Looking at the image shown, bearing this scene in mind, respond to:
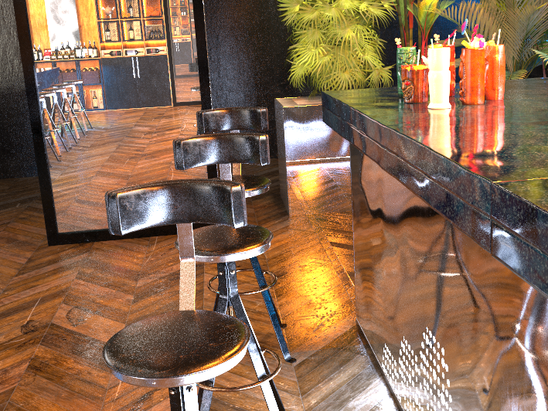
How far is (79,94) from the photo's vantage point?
4889mm

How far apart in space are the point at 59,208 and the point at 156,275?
3.84 feet

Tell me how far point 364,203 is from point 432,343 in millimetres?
964

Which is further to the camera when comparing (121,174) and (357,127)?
(121,174)

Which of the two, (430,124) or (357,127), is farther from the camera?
(357,127)

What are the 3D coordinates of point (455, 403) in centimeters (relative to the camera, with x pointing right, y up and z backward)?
(52, -57, -195)

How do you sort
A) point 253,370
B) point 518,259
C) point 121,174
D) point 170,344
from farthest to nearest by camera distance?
1. point 121,174
2. point 253,370
3. point 170,344
4. point 518,259

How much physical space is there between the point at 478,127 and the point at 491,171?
583mm

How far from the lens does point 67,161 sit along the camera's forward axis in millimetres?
4994

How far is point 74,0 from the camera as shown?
4728 mm

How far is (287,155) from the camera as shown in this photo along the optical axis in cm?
534

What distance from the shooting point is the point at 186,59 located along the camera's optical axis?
489 centimetres

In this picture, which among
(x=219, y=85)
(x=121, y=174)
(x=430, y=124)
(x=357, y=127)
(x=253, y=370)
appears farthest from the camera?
(x=219, y=85)

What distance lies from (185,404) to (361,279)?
1.75 meters

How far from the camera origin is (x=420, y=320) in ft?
7.33

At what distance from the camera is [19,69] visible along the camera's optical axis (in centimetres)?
743

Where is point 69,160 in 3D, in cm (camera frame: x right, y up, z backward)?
(-146, 32, -499)

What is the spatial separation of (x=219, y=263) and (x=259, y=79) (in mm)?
5622

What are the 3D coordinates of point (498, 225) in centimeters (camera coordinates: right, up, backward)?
(41, -4, -123)

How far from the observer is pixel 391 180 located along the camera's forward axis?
2.46 meters

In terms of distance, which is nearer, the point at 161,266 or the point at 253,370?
the point at 253,370

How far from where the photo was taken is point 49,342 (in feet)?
11.5

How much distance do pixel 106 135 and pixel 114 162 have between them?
20 cm
